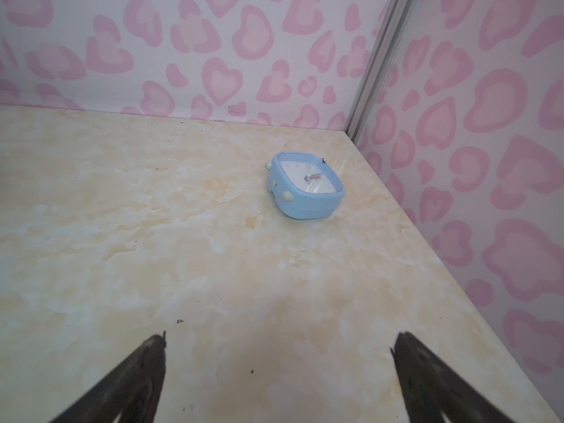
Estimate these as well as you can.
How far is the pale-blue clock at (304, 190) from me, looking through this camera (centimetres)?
Measured from the camera, the pale-blue clock at (304, 190) is 27.6 centimeters away.
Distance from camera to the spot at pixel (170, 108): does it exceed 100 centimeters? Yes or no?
no
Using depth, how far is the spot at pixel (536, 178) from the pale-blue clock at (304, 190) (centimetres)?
The distance of the spot at pixel (536, 178) from the pale-blue clock at (304, 190) is about 26.1 centimeters.
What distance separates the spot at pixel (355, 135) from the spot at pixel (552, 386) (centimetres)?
A straight line from the spot at pixel (355, 135) to the spot at pixel (552, 386) would be 46.5 centimeters long.
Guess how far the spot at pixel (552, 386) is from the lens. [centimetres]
The image puts the spot at pixel (552, 386) at a depth of 25.4 centimeters.
